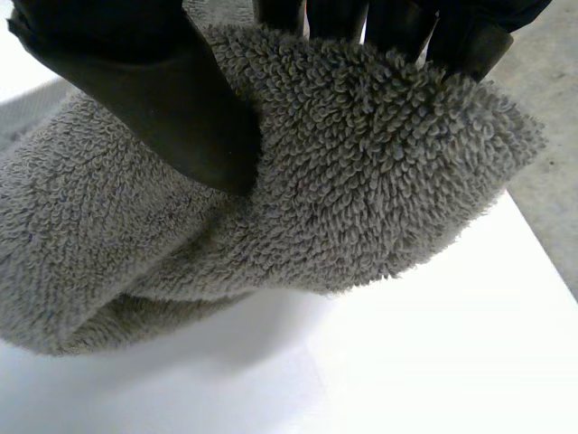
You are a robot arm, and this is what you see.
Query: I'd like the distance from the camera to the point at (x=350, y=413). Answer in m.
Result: About 0.316 meters
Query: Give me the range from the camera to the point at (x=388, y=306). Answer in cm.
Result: About 36.6 centimeters
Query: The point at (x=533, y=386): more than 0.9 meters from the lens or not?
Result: No
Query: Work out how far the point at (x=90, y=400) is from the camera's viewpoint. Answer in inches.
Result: About 11.0 inches
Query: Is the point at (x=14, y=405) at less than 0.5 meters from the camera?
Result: Yes
